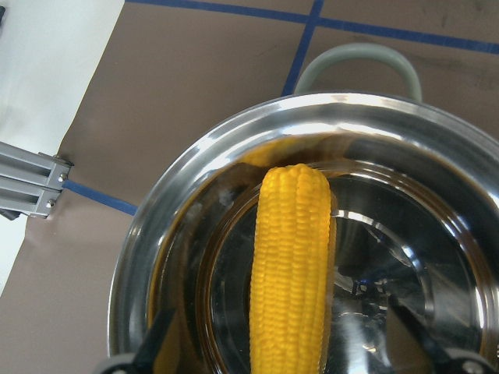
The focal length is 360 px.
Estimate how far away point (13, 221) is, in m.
0.416
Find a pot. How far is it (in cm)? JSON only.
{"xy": [411, 171], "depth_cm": 22.0}
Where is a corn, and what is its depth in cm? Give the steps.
Pixel: (293, 214)
Edges: (253, 267), (327, 271)
Size in the image = sqrt((327 - 253)**2 + (271 - 267)**2) = 74 px
Real size ~ 4.6 cm
Distance from the camera = focal length * real size / size in the image = 360 * 4.6 / 74 = 22.4 cm
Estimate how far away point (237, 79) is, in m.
0.370
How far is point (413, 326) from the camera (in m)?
0.127
